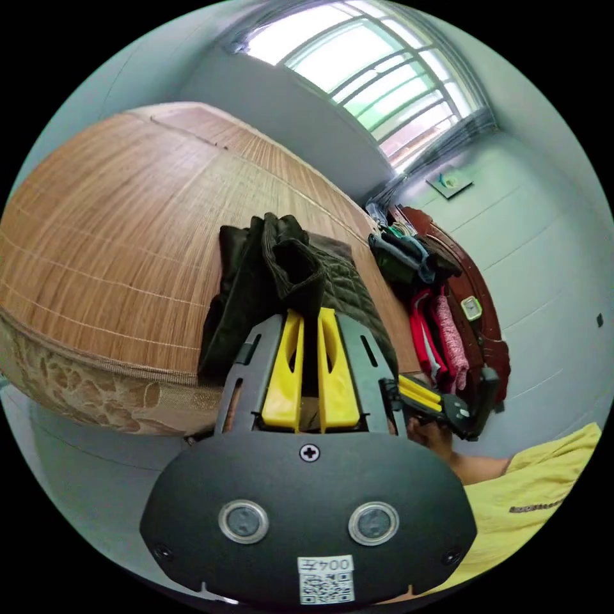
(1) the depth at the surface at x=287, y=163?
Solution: The surface at x=287, y=163 sits about 1.260m away.
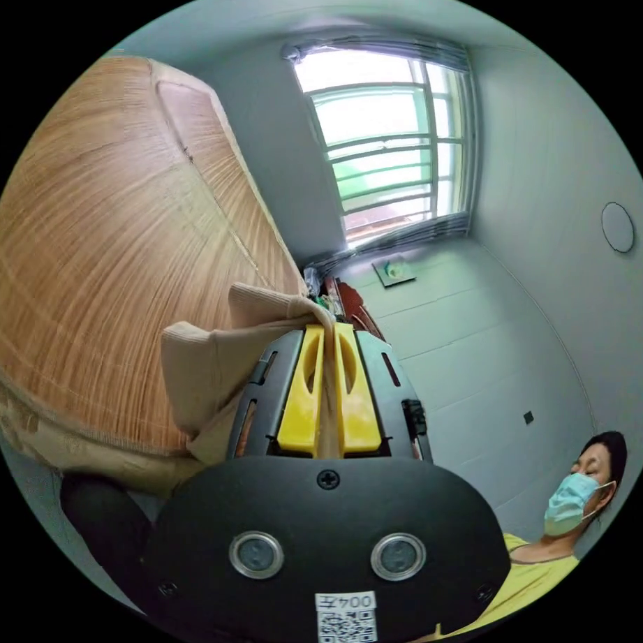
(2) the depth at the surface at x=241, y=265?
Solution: The surface at x=241, y=265 sits about 1.041m away.
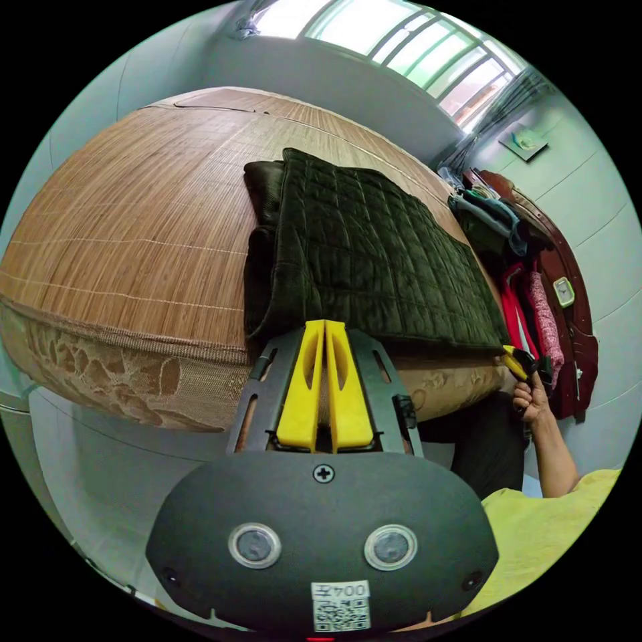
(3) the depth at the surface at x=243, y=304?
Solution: The surface at x=243, y=304 sits about 0.249m away.
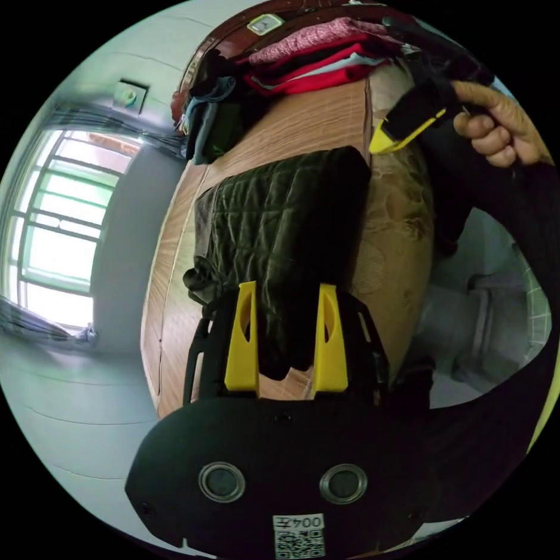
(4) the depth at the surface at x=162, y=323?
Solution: The surface at x=162, y=323 sits about 1.041m away.
